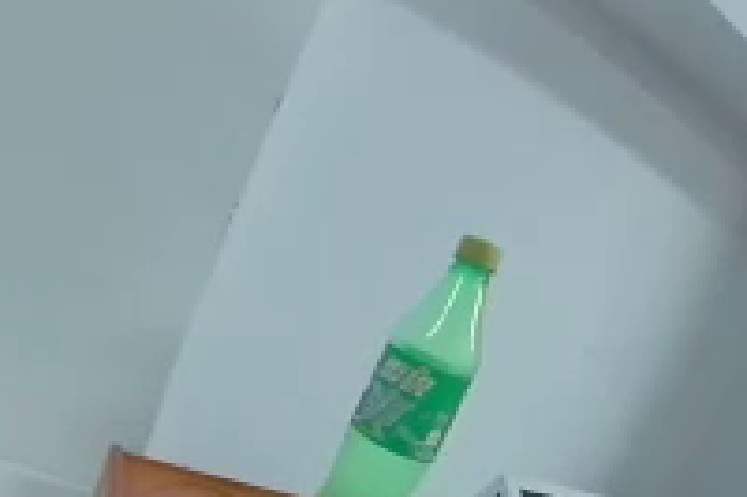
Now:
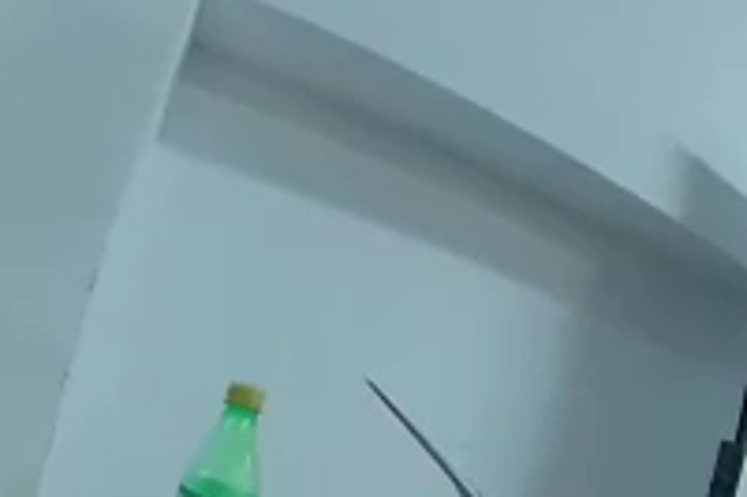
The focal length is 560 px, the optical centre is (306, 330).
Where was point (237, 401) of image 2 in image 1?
[468, 257]
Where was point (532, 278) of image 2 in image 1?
[690, 189]
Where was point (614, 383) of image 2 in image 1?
[742, 316]
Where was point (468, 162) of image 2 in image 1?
[650, 51]
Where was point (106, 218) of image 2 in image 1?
[302, 30]
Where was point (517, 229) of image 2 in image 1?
[685, 134]
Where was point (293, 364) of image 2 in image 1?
[444, 237]
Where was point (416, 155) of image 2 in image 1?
[600, 31]
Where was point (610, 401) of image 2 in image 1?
[735, 334]
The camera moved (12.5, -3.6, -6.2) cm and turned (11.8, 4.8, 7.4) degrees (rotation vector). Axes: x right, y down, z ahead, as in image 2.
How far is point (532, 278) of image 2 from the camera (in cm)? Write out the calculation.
Match in image 1: (690, 189)
Lens distortion: too large to triangulate
Depth by eye ≈ 89.8 cm
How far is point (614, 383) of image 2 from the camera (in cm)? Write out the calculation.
Match in image 1: (742, 316)
Lens distortion: too large to triangulate
Depth by eye ≈ 96.9 cm
